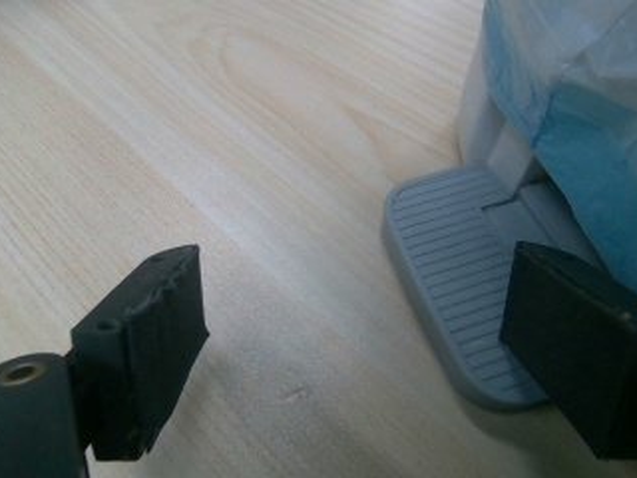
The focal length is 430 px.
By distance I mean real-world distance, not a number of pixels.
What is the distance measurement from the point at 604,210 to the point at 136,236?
120mm

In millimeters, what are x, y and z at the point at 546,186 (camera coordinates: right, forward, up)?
(63, 120, 15)

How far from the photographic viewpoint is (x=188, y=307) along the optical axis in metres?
0.08

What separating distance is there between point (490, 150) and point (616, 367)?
8.1cm

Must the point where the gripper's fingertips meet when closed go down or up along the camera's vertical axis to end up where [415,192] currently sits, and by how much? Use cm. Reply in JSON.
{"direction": "up", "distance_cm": 2.0}

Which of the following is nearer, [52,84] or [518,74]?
[518,74]

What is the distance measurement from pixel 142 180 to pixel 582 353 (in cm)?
13.1

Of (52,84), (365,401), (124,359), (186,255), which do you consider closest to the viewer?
(124,359)

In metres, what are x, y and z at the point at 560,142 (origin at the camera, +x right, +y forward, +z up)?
(0.054, 0.097, 0.022)

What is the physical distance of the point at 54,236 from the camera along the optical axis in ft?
0.43

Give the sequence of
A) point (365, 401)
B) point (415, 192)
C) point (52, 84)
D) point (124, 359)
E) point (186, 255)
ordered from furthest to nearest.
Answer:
1. point (52, 84)
2. point (415, 192)
3. point (365, 401)
4. point (186, 255)
5. point (124, 359)

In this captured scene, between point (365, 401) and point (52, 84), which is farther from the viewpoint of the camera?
point (52, 84)

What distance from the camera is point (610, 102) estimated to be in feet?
0.26

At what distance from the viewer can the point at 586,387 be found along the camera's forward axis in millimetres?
67

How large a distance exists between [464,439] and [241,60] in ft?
0.53

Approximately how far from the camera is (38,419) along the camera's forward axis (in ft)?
0.17

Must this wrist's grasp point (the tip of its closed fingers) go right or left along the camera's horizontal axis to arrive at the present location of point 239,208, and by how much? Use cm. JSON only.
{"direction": "left", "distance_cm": 3.3}

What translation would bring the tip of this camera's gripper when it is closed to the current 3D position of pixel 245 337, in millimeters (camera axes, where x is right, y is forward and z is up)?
(-27, 2, -20)

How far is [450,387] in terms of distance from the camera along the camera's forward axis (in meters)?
0.11

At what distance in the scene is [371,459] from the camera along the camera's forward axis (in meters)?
0.10

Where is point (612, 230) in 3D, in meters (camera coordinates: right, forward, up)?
(0.052, 0.076, 0.002)

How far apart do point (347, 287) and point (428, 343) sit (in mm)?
27

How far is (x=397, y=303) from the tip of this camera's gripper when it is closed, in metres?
0.02

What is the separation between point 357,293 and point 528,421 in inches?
2.07

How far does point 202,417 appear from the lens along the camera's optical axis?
10.3 centimetres

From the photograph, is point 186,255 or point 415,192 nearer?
point 186,255

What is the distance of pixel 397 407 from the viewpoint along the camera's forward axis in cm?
10.6
